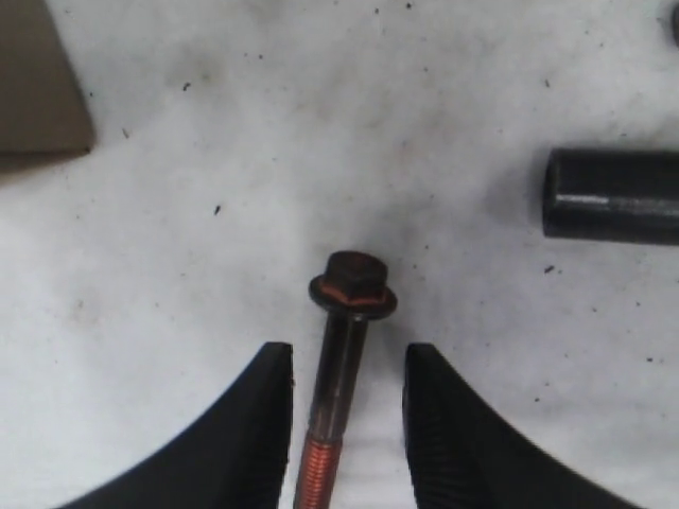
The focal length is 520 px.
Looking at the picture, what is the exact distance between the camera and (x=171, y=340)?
14.7 centimetres

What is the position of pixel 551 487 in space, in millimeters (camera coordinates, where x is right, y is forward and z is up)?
(27, 67, -32)

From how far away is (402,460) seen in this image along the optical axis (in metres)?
0.136

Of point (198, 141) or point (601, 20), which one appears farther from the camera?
point (198, 141)

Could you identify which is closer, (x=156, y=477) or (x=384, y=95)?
(x=156, y=477)

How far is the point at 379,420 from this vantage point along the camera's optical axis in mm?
135

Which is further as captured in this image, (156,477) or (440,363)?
(440,363)

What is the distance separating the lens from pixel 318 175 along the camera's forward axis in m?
0.125

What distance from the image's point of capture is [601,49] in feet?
0.343

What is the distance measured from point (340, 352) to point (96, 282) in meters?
0.076

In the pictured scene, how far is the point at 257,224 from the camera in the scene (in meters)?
0.133

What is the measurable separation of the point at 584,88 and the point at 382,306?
6.2 cm

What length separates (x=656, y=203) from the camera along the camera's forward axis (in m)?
0.094

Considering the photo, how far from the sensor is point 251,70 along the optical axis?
12.4cm

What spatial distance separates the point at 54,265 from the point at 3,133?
54 millimetres

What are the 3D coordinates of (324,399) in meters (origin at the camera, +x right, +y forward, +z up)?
(-0.004, 0.126, -0.040)

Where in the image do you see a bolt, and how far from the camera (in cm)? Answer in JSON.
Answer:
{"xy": [350, 292], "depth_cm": 11.6}

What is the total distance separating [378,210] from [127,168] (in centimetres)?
6.8
